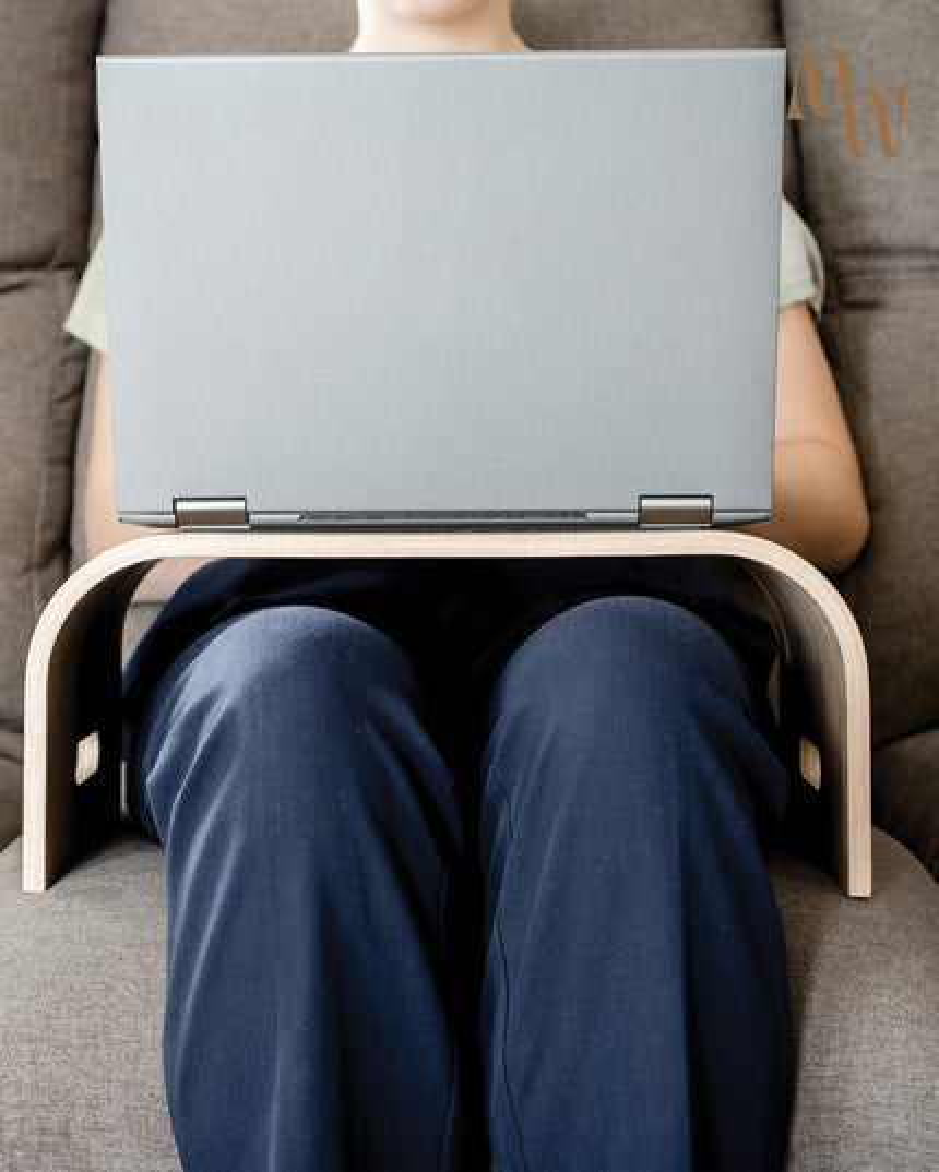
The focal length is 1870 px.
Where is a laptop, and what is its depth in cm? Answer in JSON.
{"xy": [440, 286], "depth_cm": 82.8}
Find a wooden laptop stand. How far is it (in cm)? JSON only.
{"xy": [121, 570], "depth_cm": 92.5}
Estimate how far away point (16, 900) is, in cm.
92.8
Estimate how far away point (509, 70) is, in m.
0.816
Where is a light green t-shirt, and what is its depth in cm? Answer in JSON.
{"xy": [793, 284], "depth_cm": 119.1}
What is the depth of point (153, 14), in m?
1.301
